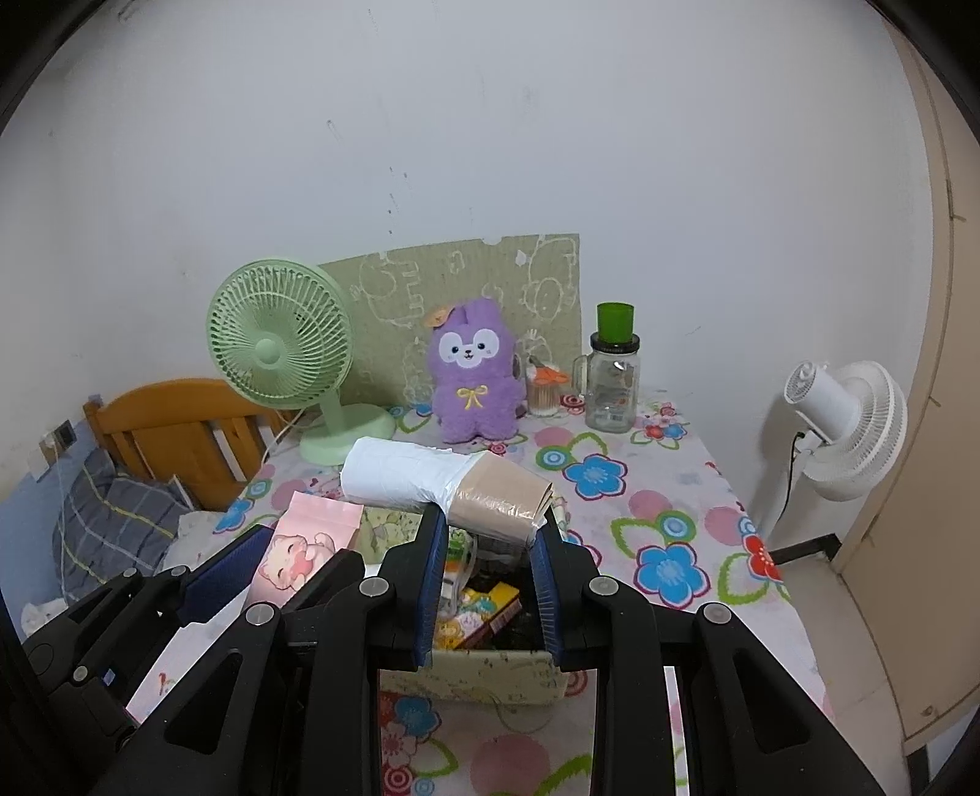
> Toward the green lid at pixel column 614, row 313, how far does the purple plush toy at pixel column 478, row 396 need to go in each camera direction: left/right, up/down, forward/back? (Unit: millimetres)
182 millimeters right; 108 millimeters up; 69 millimeters back
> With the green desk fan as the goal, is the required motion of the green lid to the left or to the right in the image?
left
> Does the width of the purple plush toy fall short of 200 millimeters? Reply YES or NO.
YES
